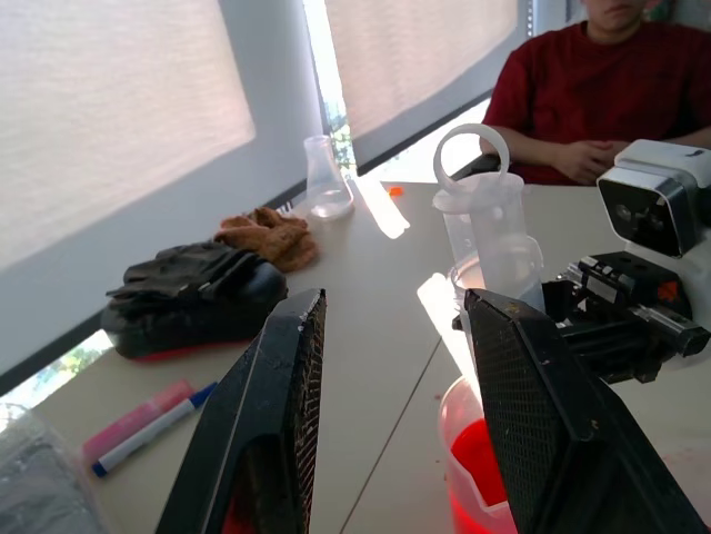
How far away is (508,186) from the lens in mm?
178

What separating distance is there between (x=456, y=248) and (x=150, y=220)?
0.754m

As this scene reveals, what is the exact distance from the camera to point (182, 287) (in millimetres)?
504

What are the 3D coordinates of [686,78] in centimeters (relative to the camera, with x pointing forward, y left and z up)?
(101.4, -76.8, 44.3)

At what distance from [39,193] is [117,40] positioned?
0.929ft

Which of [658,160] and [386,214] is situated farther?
[386,214]

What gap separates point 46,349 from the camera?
68.8cm

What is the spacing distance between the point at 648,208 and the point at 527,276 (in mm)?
69

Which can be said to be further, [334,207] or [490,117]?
[490,117]

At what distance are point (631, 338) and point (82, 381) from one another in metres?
0.557

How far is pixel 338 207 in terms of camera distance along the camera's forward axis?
78.3 cm

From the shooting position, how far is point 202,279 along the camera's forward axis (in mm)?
501

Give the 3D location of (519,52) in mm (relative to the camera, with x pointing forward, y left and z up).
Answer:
(1180, -441, 584)

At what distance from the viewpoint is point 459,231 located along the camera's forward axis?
0.190 m

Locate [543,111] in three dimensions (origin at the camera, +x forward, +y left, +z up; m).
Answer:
(1.144, -0.490, 0.410)

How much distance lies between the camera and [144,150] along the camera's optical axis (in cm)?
78.6

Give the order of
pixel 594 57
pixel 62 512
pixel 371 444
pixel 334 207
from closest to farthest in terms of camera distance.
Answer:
pixel 62 512
pixel 371 444
pixel 334 207
pixel 594 57

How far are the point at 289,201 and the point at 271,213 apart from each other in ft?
1.287

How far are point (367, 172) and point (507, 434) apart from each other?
4.205 ft

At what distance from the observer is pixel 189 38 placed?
818 mm

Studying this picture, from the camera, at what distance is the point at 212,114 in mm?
888

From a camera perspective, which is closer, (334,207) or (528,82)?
(334,207)

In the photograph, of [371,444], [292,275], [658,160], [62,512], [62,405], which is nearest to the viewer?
[658,160]
